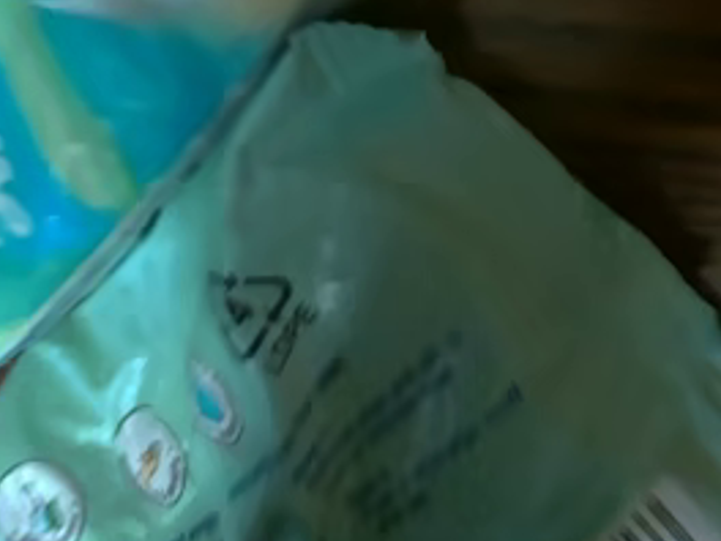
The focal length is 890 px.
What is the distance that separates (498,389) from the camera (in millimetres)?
88

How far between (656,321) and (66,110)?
5.9 centimetres

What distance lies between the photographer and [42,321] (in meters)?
0.091

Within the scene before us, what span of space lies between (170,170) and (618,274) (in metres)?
0.045

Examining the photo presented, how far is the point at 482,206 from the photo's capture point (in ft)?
0.290

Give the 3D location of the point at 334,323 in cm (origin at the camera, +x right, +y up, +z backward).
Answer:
(-0.3, -0.5, -8.9)

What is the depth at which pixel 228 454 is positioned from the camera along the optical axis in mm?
95

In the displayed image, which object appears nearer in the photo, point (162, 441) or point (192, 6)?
point (192, 6)

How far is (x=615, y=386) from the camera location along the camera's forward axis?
88 mm

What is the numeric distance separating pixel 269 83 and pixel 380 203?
0.016 m

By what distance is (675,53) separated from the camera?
85 mm

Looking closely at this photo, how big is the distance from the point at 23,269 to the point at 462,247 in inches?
1.70

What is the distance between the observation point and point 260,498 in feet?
0.307

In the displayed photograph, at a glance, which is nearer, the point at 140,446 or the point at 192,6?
the point at 192,6

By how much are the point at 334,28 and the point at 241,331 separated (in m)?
0.032

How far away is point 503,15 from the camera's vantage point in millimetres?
89

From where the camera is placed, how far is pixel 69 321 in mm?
104

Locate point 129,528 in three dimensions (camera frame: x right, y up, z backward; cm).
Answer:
(-2.7, -3.1, -10.2)

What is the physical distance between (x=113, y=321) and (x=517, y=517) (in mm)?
50

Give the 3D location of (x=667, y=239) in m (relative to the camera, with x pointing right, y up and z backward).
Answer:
(0.031, 0.003, -0.093)
